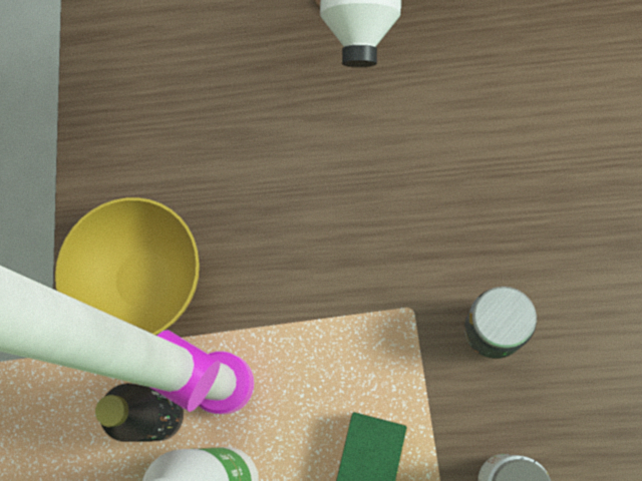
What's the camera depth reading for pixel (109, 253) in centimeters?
about 96 centimeters
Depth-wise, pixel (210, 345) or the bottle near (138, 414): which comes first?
the bottle near (138, 414)
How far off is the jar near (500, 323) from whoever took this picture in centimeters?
about 80 centimeters
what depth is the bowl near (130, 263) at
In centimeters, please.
about 96 centimeters
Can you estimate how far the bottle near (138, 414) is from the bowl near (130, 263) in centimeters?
about 23 centimeters
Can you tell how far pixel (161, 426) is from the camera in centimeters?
about 84 centimeters
